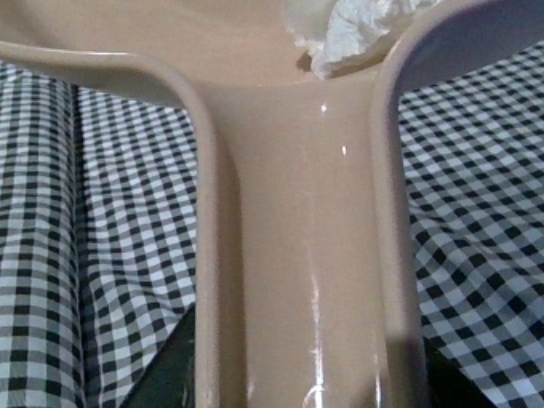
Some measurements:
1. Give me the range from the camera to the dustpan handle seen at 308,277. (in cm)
About 9.0 cm
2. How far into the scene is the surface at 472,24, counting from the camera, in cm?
About 9.2 cm
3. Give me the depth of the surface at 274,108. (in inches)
About 4.1 in
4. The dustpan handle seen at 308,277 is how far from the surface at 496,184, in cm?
About 53.3 cm
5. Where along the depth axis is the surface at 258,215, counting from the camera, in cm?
About 9.6 cm
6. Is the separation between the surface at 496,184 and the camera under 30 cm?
No
